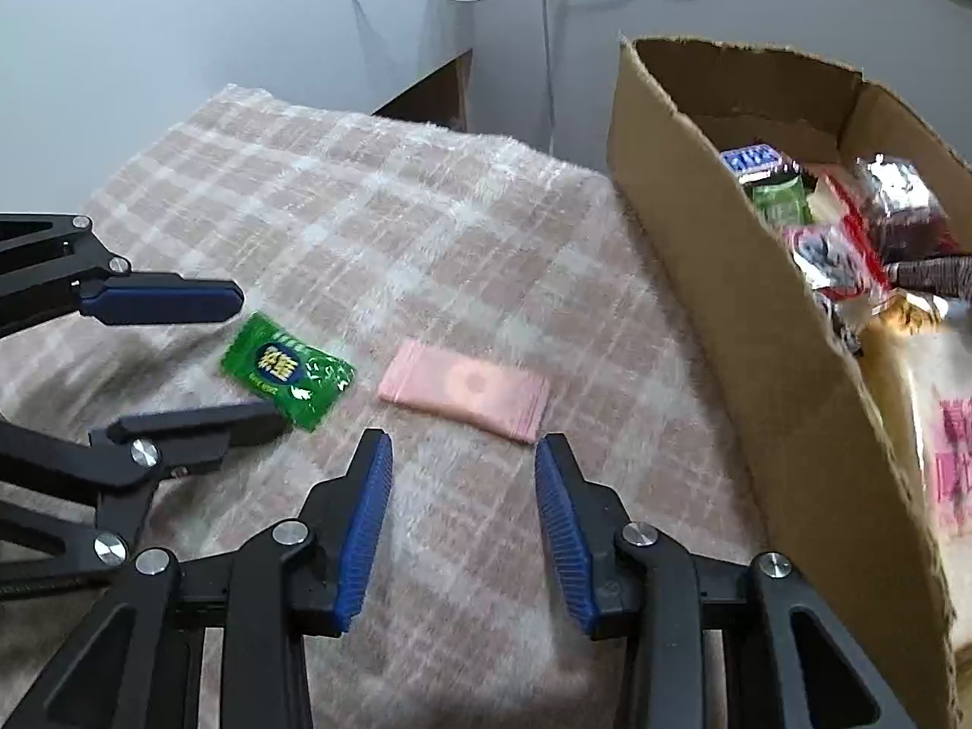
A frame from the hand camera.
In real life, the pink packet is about 1.9 in long.
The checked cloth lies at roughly 7.4 in from the camera.
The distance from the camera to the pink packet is 5.3 in.
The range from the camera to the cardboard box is 4.2 in.
